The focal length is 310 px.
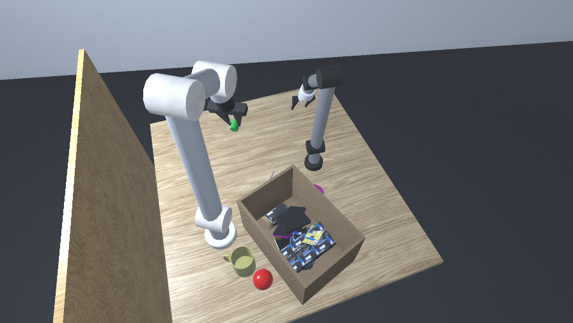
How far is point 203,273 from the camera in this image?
45.75 inches

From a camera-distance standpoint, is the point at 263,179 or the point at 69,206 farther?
the point at 263,179

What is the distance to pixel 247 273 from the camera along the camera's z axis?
113.3 centimetres

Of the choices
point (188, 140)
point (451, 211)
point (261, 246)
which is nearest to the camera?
point (188, 140)

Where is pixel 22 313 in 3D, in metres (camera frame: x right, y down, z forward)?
(-1.660, 0.954, 1.937)

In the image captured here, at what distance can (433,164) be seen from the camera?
2609mm

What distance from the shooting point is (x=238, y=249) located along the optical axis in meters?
1.136

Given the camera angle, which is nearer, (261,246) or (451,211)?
(261,246)

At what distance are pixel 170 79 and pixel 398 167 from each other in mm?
2263

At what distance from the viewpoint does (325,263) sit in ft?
3.870

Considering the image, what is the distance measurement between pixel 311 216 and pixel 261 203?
0.739 feet

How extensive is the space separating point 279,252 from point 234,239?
0.301 m

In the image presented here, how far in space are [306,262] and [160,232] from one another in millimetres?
919

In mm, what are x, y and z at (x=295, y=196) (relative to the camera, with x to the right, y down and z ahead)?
(40, 150, 1325)

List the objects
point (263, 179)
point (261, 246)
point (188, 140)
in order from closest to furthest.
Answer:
point (188, 140) → point (261, 246) → point (263, 179)

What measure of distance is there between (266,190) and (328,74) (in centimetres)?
48.2

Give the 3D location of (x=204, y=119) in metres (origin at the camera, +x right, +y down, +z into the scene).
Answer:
(-0.438, -0.223, 1.645)

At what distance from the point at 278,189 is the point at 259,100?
0.688 m

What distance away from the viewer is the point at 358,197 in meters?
1.356

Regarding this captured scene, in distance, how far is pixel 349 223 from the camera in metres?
1.042

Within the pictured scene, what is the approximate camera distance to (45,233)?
2.256 meters

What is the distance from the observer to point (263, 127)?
1.609m
